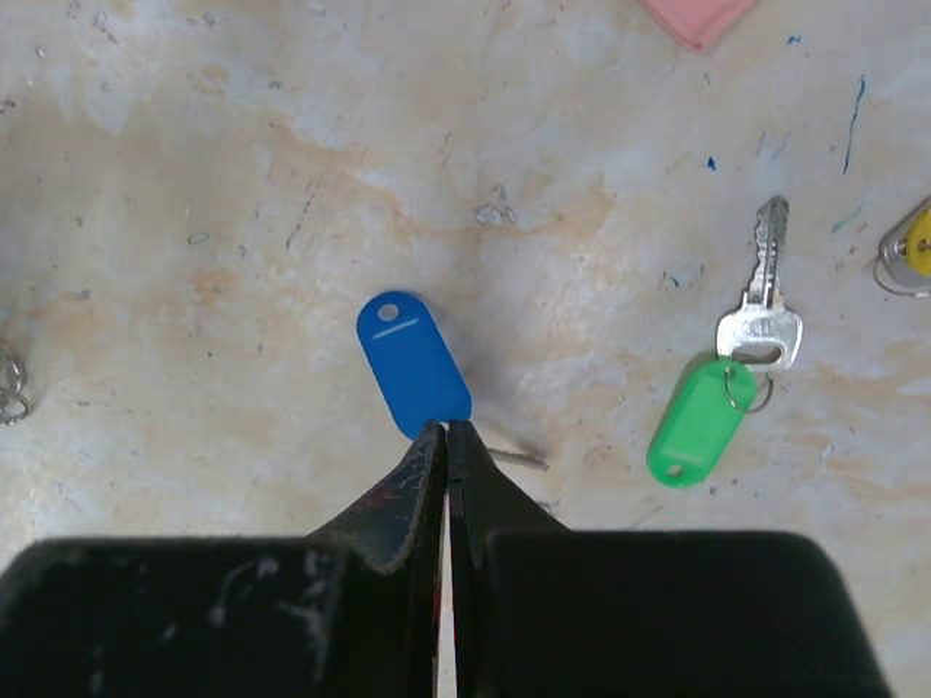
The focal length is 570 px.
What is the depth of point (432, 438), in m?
0.124
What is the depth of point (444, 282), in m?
0.171
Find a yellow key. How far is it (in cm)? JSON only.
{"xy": [920, 236], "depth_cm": 16.1}
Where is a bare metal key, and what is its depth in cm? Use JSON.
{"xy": [761, 335], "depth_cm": 17.5}
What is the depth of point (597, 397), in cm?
18.4
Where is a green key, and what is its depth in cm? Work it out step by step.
Pixel: (700, 425)
Edges: (664, 483), (736, 362)
Size in the image = sqrt((736 - 664)**2 + (483 - 362)**2) = 141 px
Physical size ~ 4.8 cm
Distance from the camera = focal length * physical size / size in the image = 570 * 4.8 / 141 = 19.4 cm
